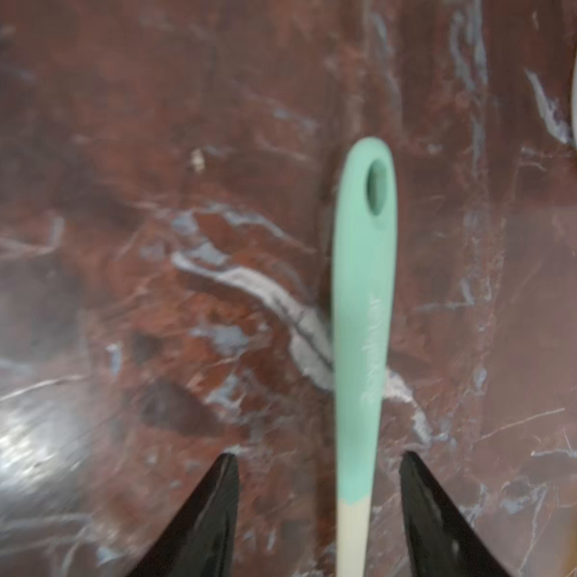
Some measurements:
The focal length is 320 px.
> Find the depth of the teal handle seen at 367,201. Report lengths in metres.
Depth: 0.094 m.
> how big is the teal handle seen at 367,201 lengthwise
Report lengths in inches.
I'd guess 4.6 in.
